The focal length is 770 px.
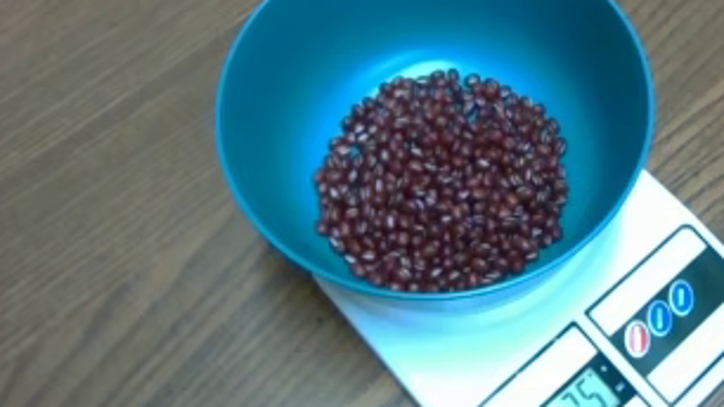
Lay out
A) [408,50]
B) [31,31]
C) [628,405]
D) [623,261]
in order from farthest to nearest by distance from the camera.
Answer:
[31,31]
[408,50]
[623,261]
[628,405]

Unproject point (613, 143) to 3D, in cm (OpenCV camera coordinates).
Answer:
(10.7, -2.6, 31.5)

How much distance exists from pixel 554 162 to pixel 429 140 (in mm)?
57

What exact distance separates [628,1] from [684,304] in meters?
0.192

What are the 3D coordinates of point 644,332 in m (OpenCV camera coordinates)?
(0.124, 0.057, 0.323)

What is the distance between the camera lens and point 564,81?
0.348m

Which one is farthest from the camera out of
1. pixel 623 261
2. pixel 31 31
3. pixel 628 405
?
pixel 31 31

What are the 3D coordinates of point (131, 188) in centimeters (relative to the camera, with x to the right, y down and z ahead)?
(-11.3, -0.8, 42.2)

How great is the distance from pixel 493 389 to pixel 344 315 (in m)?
0.083

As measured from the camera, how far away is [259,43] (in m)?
0.327

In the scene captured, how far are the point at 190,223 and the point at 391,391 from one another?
0.440 ft

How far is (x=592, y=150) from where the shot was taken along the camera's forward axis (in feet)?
1.092

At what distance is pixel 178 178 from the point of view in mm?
420

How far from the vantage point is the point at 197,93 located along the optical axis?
0.442 meters

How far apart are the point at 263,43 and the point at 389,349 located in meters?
0.138

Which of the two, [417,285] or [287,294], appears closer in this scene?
[417,285]

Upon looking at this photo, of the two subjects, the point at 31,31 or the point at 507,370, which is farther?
the point at 31,31

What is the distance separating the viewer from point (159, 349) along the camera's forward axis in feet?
1.245

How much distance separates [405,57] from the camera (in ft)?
1.242

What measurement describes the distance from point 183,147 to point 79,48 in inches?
3.74

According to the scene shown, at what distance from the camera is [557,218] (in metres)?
0.325

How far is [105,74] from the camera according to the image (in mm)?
457
